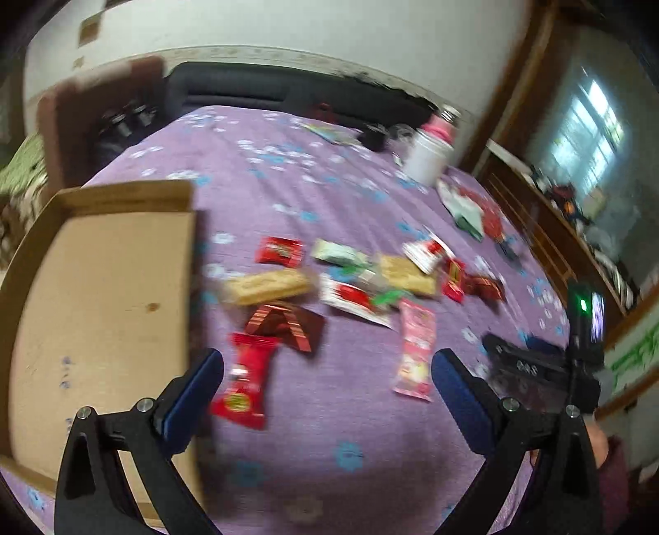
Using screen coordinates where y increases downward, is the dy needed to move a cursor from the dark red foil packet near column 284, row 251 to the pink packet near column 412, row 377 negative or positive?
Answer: Positive
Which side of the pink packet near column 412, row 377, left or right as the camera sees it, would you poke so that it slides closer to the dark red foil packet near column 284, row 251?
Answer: Right
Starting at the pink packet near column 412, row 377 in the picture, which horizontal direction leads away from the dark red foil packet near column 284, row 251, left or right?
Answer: Right
